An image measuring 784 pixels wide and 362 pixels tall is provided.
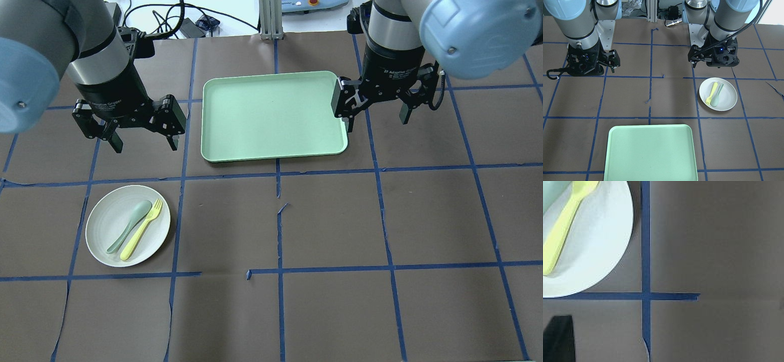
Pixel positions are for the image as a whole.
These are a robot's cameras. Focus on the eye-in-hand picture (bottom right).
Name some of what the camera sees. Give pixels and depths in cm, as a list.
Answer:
- fork (568, 217): 42.9 cm

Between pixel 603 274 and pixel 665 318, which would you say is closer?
pixel 603 274

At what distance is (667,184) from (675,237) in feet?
0.201

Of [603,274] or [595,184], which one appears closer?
[595,184]

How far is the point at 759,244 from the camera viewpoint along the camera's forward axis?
452 mm

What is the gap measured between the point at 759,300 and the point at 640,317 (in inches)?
5.58

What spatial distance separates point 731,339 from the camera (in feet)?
1.673

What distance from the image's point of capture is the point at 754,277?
471 millimetres

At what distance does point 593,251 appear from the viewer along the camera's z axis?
45.3 cm

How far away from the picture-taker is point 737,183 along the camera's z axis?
0.422 m

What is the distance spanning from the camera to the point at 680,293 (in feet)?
1.585

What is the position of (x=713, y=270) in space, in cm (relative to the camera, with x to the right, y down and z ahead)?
(5.8, -0.2, 46.8)

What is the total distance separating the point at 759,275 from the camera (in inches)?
18.49

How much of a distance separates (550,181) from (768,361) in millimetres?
339

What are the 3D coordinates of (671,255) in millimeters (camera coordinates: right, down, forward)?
(9, -18, 461)

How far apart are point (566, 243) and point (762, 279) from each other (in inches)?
8.90

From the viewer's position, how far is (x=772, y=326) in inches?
19.69

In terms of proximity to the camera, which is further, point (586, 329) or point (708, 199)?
point (586, 329)
